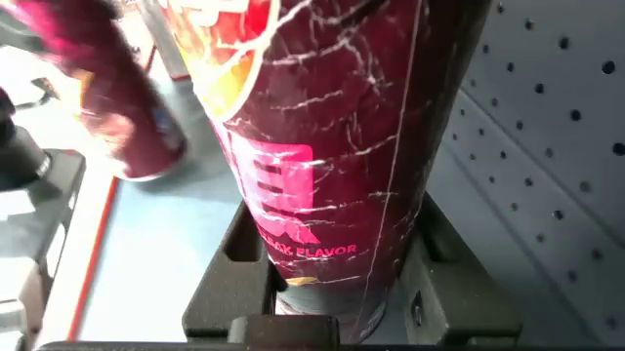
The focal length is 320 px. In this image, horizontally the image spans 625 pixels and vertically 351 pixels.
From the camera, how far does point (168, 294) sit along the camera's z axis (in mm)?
218

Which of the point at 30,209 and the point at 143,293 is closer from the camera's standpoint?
the point at 143,293

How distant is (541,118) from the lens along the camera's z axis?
0.172 m

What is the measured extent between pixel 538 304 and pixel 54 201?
0.569 m

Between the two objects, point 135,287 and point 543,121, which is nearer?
point 543,121

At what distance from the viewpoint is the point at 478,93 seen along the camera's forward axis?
21.7 cm

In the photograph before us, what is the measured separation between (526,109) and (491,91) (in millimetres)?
30

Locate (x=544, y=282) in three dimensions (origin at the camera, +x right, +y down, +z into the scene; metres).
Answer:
(0.144, 0.066, 0.194)

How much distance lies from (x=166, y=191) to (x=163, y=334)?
122 millimetres

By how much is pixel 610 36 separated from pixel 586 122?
3.8 cm

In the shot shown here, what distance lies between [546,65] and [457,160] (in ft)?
0.350

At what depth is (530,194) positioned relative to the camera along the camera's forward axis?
193 mm

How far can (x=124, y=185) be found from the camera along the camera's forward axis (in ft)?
0.943

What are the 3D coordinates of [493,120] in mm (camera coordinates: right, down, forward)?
(120, -36, 208)

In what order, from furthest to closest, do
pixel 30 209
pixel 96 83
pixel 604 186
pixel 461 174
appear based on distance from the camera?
pixel 30 209
pixel 461 174
pixel 96 83
pixel 604 186

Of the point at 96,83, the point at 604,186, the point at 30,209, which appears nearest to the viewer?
the point at 604,186

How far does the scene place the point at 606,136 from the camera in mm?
141

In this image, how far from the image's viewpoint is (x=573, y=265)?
0.572 feet

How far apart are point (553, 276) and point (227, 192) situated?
238mm

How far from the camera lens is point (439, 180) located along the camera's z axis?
25.5 centimetres

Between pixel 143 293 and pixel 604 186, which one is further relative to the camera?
pixel 143 293

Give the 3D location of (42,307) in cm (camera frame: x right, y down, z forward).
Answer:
(-32.4, 16.1, 38.2)

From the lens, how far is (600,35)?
0.441ft
